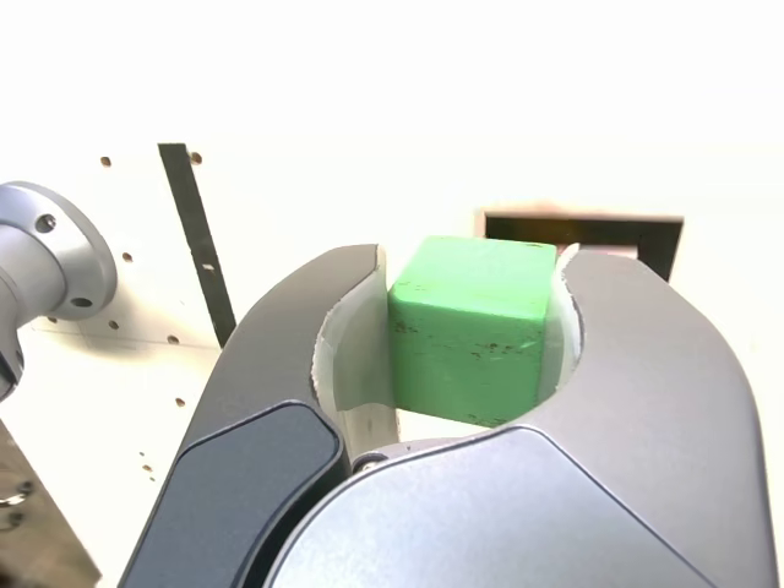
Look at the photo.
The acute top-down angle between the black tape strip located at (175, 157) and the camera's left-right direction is 85°.
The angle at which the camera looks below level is 57°.
